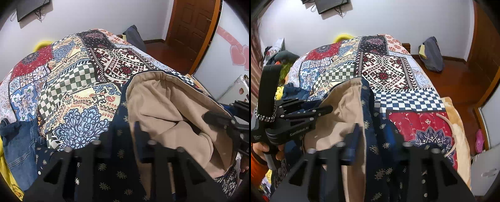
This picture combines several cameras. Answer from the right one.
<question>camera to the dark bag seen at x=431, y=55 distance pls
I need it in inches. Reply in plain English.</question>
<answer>In this image, the depth of the dark bag seen at x=431, y=55 is roughly 36.6 in.</answer>
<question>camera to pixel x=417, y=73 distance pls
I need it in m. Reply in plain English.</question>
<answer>In camera coordinates, pixel x=417, y=73 has a depth of 0.342 m.</answer>
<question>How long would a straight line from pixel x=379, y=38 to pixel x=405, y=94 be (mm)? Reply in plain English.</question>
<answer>In the real scene, pixel x=379, y=38 and pixel x=405, y=94 are separated by 420 mm, point to point.</answer>
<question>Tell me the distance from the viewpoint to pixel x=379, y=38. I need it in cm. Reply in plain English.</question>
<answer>From the lens, pixel x=379, y=38 is about 47.7 cm away.</answer>
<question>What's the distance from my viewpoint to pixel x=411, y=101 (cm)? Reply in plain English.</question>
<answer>The camera is separated from pixel x=411, y=101 by 23.6 cm.</answer>
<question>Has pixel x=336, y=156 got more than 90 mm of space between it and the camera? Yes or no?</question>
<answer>no</answer>
